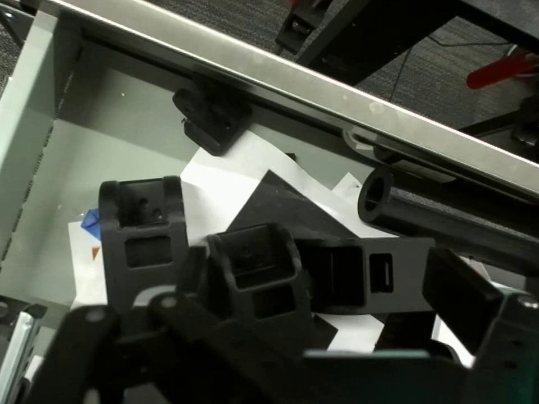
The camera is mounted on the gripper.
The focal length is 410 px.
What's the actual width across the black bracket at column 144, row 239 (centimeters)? 4.4cm
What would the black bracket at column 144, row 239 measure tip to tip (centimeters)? 6.2cm
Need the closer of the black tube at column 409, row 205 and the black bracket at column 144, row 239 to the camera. The black bracket
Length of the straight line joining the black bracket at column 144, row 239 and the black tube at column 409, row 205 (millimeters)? 164mm
